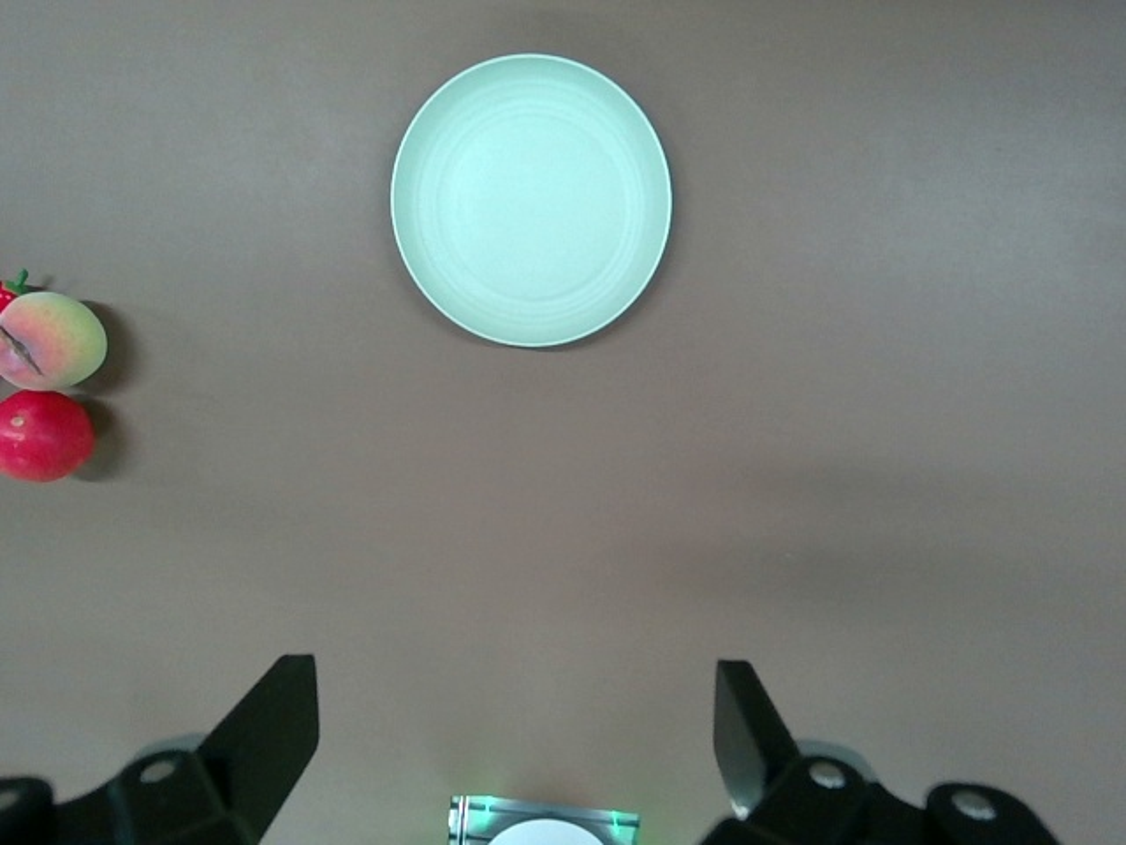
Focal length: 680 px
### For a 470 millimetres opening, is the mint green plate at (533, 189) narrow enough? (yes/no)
yes

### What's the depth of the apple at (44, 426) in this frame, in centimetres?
It's roughly 56.1 centimetres from the lens.

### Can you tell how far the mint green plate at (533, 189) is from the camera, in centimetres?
About 56.1 centimetres.

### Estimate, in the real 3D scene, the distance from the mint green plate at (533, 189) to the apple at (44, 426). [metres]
Somewhere around 0.452 metres.

